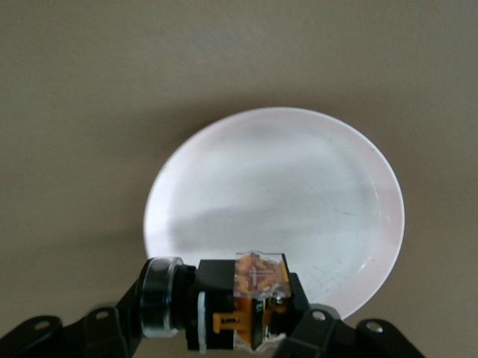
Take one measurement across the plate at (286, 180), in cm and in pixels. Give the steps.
Real size ≈ 17.1 cm
Opposite edges: (166, 163), (402, 237)
Apparent size = sqrt((402 - 166)^2 + (237 - 163)^2) = 247 px
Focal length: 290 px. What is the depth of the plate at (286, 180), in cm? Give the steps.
Distance = focal length * real size / apparent size = 290 * 17.1 / 247 = 20.1 cm
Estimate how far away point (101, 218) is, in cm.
21.9
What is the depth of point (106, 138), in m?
0.200
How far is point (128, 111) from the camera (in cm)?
19.5
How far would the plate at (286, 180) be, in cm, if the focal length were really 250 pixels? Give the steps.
Distance = focal length * real size / apparent size = 250 * 17.1 / 247 = 17.3 cm
